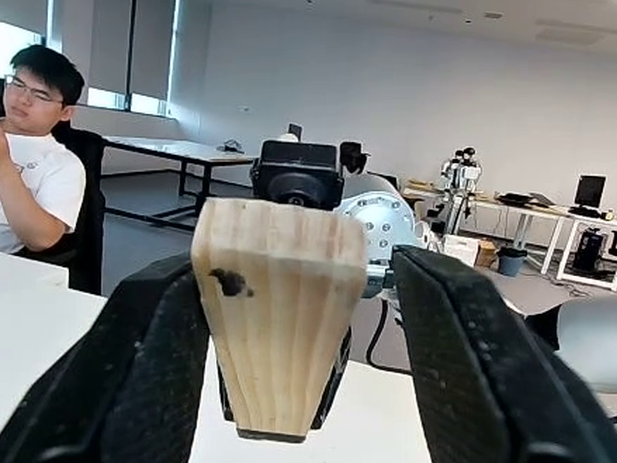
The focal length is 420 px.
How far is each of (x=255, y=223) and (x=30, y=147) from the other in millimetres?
1326

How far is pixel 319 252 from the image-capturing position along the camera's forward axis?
87 mm

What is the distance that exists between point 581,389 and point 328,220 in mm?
52

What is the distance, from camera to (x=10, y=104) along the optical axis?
1112mm

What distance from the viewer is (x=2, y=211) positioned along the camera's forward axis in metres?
1.099

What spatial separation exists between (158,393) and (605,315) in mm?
340

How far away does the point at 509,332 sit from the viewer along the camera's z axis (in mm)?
62

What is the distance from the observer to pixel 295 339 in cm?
10.1

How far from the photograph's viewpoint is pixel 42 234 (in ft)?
3.541

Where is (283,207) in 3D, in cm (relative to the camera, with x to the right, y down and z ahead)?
(-0.5, -0.5, 9.1)

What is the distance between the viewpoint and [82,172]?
1228 mm

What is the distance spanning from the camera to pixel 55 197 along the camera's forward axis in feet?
3.756

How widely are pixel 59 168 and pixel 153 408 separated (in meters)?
1.318

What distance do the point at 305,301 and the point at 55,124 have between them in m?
1.341

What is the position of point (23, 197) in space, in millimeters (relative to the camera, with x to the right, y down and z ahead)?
(-711, -84, 1042)

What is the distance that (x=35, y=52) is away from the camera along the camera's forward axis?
1107mm

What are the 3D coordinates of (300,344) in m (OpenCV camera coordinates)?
(-0.002, 0.027, 0.102)

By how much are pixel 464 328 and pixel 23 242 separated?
4.193ft
